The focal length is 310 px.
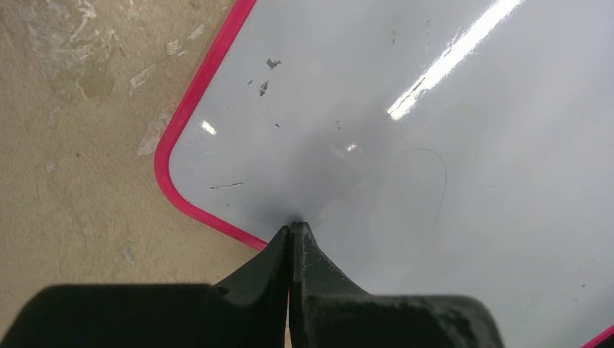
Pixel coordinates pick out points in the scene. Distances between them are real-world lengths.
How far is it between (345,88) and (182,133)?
0.07 m

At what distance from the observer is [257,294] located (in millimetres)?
70

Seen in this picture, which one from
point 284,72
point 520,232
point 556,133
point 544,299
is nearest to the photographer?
point 284,72

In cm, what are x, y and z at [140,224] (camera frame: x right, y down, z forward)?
(-8.1, 2.3, 14.6)

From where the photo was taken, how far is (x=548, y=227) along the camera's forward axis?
166mm

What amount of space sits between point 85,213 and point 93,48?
74 millimetres

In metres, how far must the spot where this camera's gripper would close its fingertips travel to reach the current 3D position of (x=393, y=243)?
0.05

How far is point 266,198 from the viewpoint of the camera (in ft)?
0.48

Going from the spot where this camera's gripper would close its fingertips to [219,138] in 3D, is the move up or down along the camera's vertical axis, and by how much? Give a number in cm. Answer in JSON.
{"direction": "up", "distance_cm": 4.1}

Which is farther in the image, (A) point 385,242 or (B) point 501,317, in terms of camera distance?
(B) point 501,317

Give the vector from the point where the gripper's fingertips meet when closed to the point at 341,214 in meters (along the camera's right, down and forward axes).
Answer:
(0.022, -0.006, 0.004)

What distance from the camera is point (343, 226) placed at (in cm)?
15.5

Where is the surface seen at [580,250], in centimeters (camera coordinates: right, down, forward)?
(15.3, 4.2, 17.5)

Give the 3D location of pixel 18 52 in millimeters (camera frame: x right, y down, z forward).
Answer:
(-107, -45, 113)

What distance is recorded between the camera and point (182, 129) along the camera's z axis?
12.8 centimetres

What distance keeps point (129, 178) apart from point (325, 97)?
0.304 ft

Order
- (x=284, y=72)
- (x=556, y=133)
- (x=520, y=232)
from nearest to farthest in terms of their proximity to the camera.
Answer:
(x=284, y=72)
(x=556, y=133)
(x=520, y=232)

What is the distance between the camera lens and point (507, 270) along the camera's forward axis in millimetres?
177

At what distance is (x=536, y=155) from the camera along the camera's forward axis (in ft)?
0.48

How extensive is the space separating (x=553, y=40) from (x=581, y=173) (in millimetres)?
71

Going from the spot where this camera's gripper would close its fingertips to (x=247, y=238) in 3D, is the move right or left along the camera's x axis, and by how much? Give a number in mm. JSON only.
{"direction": "left", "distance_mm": 23}

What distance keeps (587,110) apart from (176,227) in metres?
0.20

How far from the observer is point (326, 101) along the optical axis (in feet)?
0.42

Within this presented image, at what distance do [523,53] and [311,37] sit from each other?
0.286 feet

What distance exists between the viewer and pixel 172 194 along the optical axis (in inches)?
5.50

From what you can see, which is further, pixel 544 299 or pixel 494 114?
pixel 544 299

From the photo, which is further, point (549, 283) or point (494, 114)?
point (549, 283)
